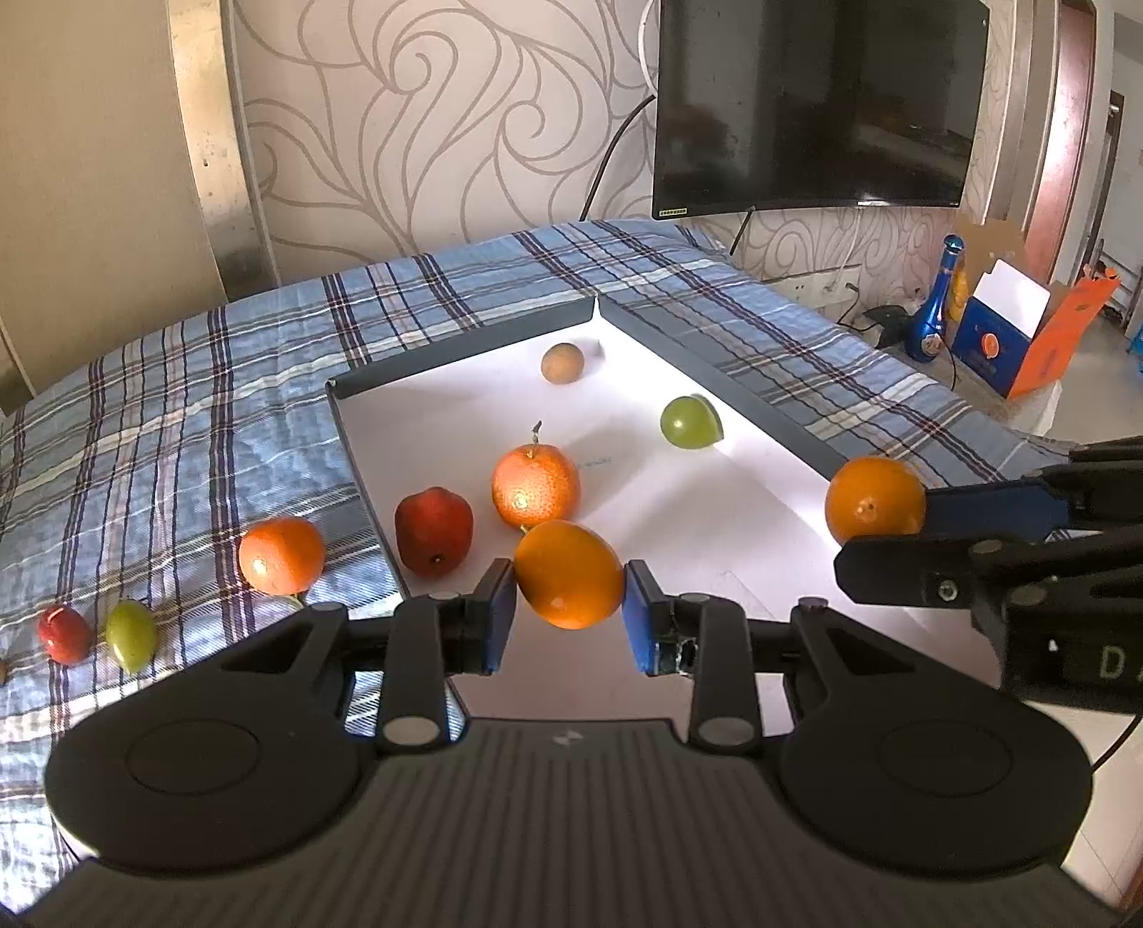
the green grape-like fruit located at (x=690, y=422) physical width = 0.031 metres
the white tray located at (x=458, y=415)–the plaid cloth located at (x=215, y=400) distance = 0.194 metres
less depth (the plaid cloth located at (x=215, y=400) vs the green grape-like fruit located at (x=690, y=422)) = the green grape-like fruit
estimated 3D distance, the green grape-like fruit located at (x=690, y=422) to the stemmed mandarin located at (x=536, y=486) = 0.089 metres
